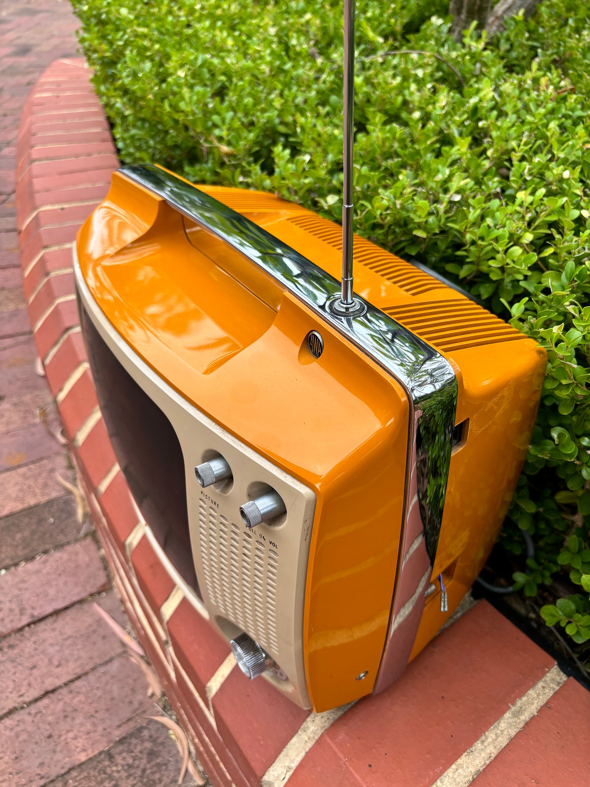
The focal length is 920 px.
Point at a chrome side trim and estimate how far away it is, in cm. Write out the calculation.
Location: (375, 342)
Edge pixels: (150, 164), (437, 542)
Apparent size = √((437 - 150)² + (542 - 164)²) = 475 px
Physical size ≈ 27.4 cm
Depth = focal length × physical size / apparent size = 920 × 27.4 / 475 = 53.1 cm
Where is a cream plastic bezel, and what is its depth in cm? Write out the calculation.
Location: (227, 504)
Edge pixels: (73, 249), (309, 706)
Apparent size = √((309 - 73)² + (706 - 249)²) = 514 px
Physical size ≈ 30.3 cm
Depth = focal length × physical size / apparent size = 920 × 30.3 / 514 = 54.2 cm
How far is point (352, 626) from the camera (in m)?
0.566
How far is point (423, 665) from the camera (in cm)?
70.4
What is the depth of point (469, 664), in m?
0.705
